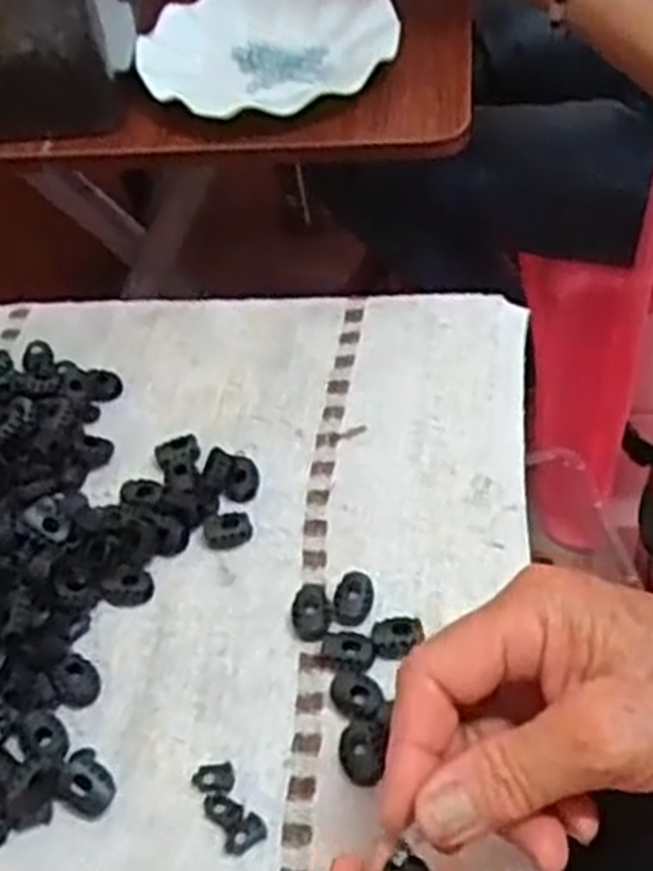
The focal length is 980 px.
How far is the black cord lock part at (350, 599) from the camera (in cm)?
42.7
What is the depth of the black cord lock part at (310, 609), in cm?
42.7
